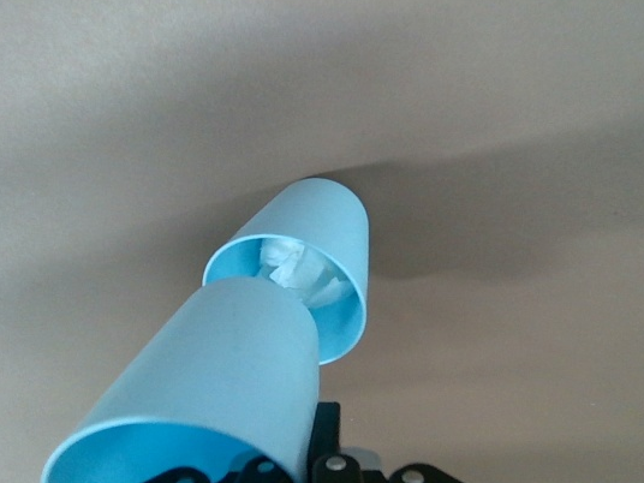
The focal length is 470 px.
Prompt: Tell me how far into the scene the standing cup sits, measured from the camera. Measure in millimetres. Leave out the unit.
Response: 199

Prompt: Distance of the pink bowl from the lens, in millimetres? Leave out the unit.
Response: pink bowl not found

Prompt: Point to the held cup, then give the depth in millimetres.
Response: (215, 399), 117 millimetres

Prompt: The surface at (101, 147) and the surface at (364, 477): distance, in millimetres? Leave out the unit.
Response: 242

